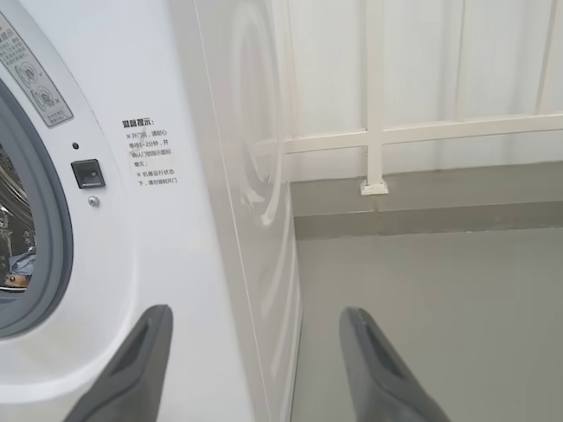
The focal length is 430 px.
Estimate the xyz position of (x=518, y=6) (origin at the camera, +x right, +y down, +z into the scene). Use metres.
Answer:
(0.486, -0.420, 0.943)

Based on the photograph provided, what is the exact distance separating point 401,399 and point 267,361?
1.295 feet

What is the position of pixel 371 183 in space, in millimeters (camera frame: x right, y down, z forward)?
(219, -64, 1085)

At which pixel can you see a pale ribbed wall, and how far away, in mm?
[469,24], 964 mm

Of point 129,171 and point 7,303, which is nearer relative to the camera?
point 129,171

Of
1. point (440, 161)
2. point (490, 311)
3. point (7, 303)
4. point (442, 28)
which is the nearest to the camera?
point (7, 303)

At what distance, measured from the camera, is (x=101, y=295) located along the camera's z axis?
1.162 ft

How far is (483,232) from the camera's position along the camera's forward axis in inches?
39.91

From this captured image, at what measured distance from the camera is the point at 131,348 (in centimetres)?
8.2

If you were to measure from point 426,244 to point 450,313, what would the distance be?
247 millimetres

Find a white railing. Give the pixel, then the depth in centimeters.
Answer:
[511,123], 100.2 centimeters

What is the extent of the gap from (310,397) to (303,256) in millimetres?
415

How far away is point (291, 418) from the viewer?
0.60 metres

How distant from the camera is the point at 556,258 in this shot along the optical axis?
2.920 ft

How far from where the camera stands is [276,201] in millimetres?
551

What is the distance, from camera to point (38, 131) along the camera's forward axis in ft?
0.97

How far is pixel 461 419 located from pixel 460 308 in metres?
0.25

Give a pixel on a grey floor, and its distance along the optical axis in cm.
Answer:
(555, 354), 66.5 cm

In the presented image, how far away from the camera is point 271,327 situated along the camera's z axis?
479mm

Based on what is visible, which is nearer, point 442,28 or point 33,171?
point 33,171
